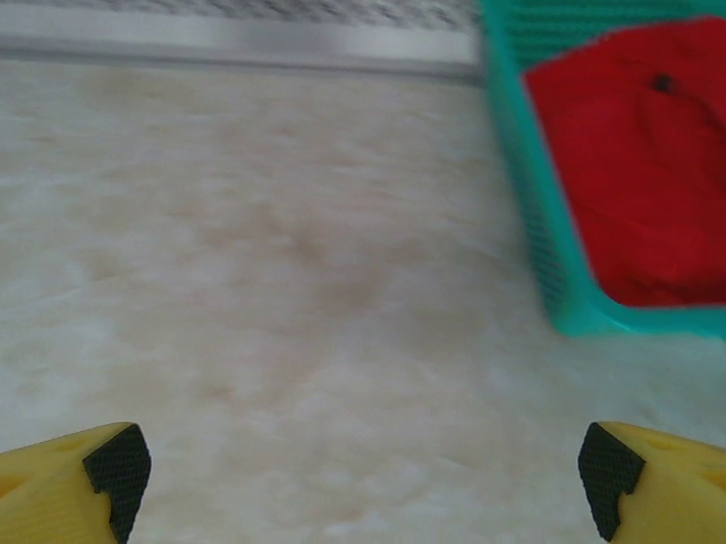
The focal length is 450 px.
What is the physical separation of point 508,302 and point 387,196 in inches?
5.50

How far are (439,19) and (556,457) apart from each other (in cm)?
42.6

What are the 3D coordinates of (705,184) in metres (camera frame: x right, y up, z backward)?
(0.290, 0.079, -0.375)

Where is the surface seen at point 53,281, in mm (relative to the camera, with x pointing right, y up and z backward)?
(-242, -4, -345)

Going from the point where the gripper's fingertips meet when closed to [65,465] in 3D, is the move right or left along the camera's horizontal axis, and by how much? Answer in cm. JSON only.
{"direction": "left", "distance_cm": 4.9}

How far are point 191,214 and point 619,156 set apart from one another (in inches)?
14.51

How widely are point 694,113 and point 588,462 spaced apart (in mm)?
430

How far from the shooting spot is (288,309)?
34.2cm

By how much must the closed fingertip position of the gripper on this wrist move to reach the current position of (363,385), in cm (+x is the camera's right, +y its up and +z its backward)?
(0.0, -4.2, -22.2)

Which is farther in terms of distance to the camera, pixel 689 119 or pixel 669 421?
pixel 689 119

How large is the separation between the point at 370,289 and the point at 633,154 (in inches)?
10.08

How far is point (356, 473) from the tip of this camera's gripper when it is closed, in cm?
21.5

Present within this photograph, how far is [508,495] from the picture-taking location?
28.5cm

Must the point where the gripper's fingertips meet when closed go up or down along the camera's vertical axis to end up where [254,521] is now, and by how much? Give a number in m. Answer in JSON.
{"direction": "down", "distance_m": 0.115}

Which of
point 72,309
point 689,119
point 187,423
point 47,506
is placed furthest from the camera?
point 689,119

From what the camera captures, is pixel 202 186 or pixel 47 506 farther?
pixel 202 186

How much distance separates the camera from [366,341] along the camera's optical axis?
332mm

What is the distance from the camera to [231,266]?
0.358m

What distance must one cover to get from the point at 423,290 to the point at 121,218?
10.29 inches

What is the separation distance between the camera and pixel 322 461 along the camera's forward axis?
0.290 meters

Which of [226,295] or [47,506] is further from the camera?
[226,295]

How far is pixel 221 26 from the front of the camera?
0.472m

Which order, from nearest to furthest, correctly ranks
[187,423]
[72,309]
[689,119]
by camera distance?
[187,423], [72,309], [689,119]

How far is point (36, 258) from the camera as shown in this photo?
354 millimetres

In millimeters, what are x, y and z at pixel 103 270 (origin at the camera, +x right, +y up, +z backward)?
(-206, 5, -352)

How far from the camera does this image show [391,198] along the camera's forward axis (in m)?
0.400

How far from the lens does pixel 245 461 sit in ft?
0.942
